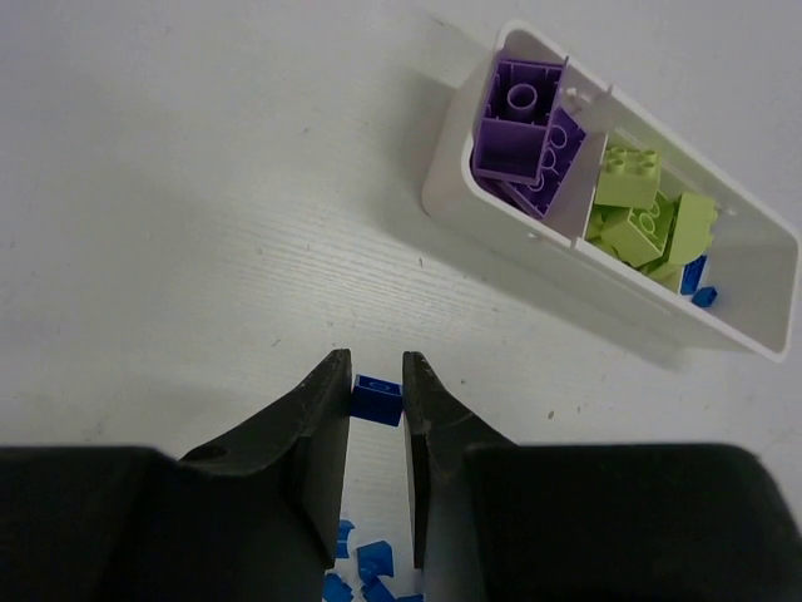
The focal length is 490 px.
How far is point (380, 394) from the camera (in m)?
0.147
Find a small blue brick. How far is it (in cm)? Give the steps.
Position in the image: (377, 401)
Endpoints: (372, 421), (382, 382)
Span in pixels = √((382 − 372)² + (421 − 382)²) = 40 px
Real span ≈ 1.2 cm
Distance = focal length × real span / span in pixels = 490 × 1.2 / 40 = 14.7 cm
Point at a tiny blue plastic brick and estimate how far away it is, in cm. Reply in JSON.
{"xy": [706, 295], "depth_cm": 36.6}
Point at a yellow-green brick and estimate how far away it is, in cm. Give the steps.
Position in the image: (628, 182)
Endpoints: (599, 175), (659, 180)
Span in pixels = √((659 − 599)² + (180 − 175)²) = 60 px
Real span ≈ 3.2 cm
Distance = focal length × real span / span in pixels = 490 × 3.2 / 60 = 26.1 cm
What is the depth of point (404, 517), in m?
0.263
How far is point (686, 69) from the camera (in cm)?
39.8
